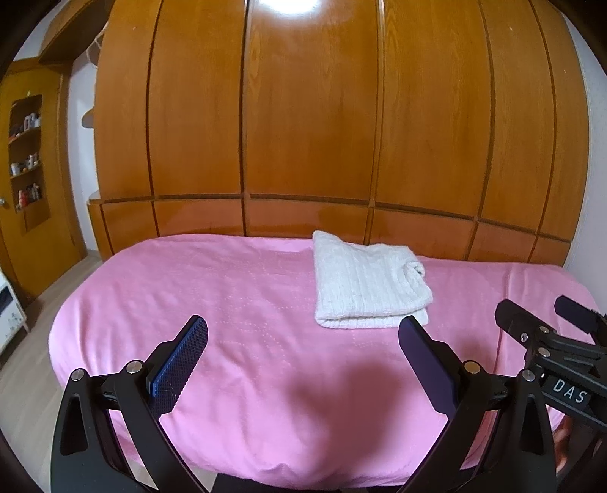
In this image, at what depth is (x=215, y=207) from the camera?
648 mm

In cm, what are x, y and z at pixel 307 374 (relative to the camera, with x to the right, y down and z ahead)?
(0.7, 17.2, 29.8)

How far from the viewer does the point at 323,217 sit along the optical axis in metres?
0.638

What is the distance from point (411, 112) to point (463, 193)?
279mm

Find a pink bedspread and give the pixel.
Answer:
(228, 296)

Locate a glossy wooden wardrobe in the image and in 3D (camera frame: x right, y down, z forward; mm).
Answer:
[311, 125], at (22, -319, 526)

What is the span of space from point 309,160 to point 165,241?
1.605 ft

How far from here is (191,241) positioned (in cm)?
64.1

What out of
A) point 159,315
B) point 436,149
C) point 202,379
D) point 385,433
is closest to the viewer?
point 385,433

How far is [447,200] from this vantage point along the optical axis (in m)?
0.566

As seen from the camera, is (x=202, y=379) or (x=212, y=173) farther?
(x=212, y=173)

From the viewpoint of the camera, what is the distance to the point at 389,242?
2.135ft

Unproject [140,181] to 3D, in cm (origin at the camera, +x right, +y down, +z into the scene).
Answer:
(-54.3, -23.5, 61.4)

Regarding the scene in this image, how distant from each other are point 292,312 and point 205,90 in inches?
24.09

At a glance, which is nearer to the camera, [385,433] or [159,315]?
[385,433]

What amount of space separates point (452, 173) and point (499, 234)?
0.997 feet

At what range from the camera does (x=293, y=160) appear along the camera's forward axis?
0.572 m

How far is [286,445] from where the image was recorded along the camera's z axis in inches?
7.94

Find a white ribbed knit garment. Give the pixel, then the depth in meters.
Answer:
[364,284], 0.445 meters

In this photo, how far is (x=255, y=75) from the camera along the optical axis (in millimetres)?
467
